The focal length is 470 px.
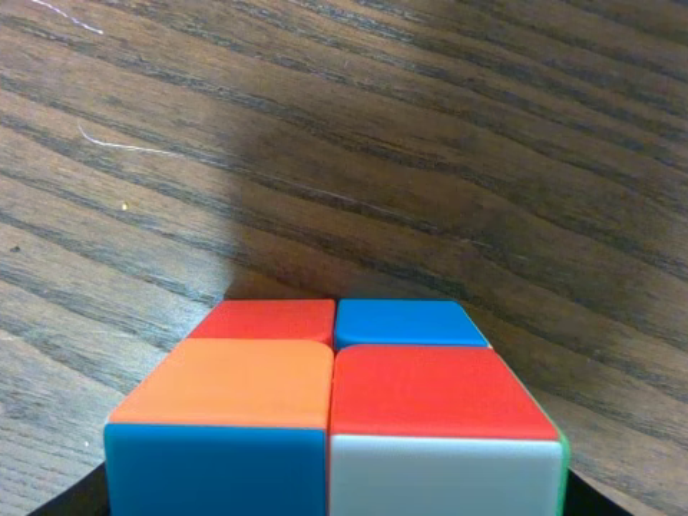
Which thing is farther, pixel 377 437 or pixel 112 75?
pixel 112 75

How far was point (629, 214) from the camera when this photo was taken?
93mm

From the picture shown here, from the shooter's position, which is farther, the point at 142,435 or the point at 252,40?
the point at 252,40

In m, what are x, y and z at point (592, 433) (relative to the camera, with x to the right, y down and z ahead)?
(0.054, 0.038, 0.102)

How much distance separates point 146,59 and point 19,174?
3.8cm

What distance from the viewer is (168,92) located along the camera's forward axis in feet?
0.304

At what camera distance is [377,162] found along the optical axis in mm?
93

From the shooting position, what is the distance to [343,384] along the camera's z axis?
0.061 metres

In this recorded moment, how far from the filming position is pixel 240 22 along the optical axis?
90 millimetres

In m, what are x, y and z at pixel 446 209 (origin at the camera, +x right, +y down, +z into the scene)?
(0.020, -0.010, 0.094)

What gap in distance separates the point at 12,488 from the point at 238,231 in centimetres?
8.8

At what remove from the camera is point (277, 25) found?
0.090 meters

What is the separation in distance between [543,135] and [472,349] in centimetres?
4.6

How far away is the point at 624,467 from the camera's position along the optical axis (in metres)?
0.103

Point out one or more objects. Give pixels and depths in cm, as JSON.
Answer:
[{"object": "colour cube", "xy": [330, 416], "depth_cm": 5.5}]

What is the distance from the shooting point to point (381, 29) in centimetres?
8.9

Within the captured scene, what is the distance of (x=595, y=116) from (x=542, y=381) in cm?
5.4
